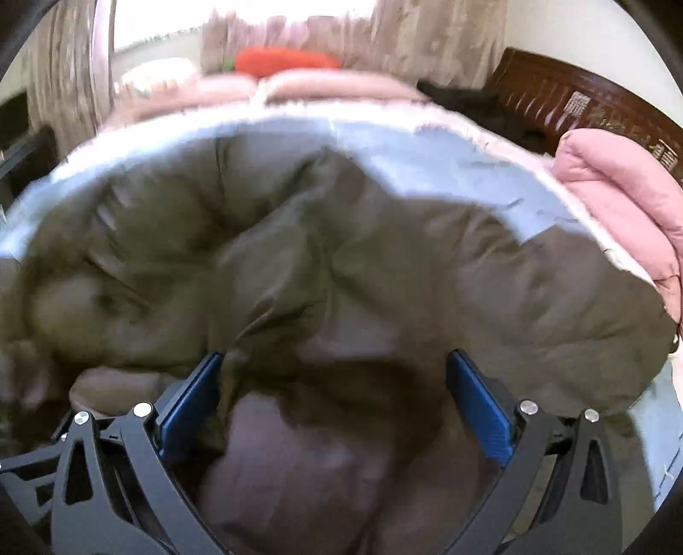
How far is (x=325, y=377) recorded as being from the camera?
95mm

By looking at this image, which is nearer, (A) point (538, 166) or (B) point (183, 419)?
(B) point (183, 419)

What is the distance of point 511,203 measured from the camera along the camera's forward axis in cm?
32.6

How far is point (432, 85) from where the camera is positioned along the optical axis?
867 mm

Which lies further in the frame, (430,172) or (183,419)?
(430,172)

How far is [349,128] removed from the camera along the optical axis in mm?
481

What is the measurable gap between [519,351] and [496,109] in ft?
3.34

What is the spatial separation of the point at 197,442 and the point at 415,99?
1.21m

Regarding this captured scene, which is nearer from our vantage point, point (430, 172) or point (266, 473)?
point (266, 473)

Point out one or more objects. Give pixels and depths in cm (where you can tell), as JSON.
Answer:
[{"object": "pink padded garment", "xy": [619, 200]}, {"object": "jacket", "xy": [512, 299]}, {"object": "dark wooden headboard", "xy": [576, 102]}, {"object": "orange carrot-shaped cushion", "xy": [281, 59], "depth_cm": 82.1}]

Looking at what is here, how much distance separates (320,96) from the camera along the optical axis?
754mm

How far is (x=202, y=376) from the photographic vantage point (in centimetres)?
8.0

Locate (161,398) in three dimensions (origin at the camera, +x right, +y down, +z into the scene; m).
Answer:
(-0.057, 0.039, 0.064)

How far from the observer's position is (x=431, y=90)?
34.31 inches

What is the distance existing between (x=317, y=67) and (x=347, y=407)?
4.116 feet

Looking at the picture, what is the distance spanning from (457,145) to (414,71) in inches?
37.47

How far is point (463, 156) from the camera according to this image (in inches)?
17.49

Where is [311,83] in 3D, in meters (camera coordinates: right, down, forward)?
(-0.095, -0.676, 0.724)
